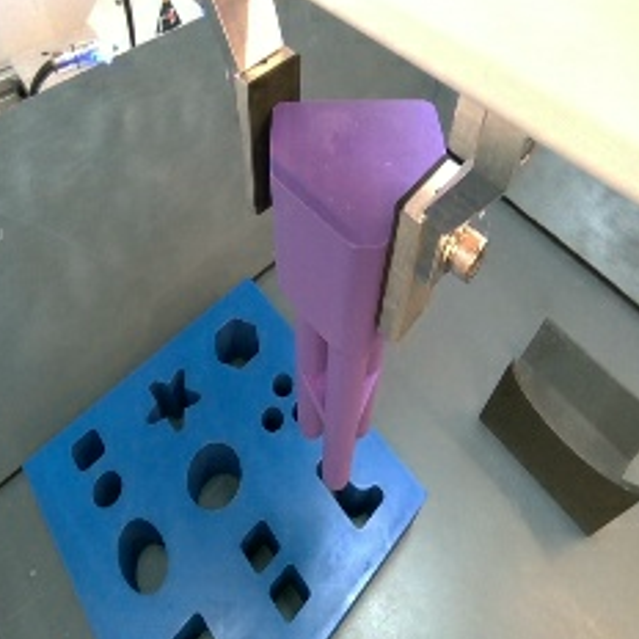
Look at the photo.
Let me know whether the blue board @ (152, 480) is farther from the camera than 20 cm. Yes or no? yes
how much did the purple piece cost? can't tell from the photo
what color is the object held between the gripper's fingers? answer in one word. purple
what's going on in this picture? a gripper is holding a purple piece with prongs above a blue board that has holes of different shapes cut into it.
